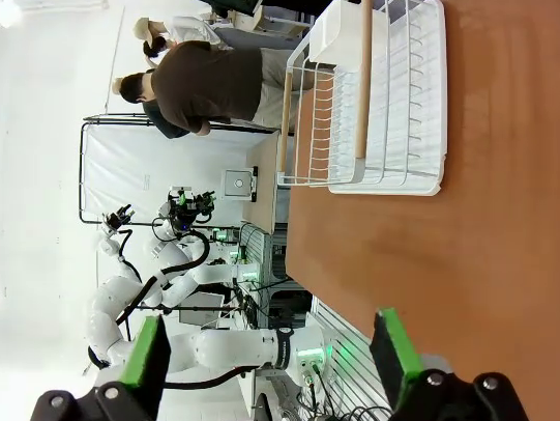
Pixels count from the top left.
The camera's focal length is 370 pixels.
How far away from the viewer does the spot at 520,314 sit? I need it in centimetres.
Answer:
35 cm
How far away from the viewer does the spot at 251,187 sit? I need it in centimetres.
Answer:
276 cm
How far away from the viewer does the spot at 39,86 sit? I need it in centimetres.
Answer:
410 cm
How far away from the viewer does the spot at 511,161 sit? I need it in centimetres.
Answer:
38 cm
